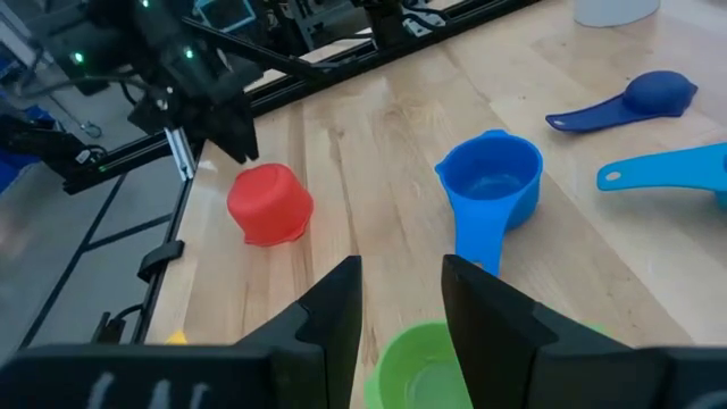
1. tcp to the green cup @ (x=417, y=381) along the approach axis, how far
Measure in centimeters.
Still 8.5 cm.
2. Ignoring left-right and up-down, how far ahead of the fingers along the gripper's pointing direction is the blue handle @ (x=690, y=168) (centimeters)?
Around 14.7 cm to go.
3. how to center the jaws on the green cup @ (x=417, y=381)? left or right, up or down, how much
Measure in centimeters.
Slide 2.3 cm to the right and 13.3 cm down.
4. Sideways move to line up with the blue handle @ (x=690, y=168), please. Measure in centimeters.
Probably 21.3 cm to the right.
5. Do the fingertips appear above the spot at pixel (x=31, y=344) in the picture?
Yes.
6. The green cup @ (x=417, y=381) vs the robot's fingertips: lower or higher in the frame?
In the frame, the green cup @ (x=417, y=381) appears lower than the robot's fingertips.
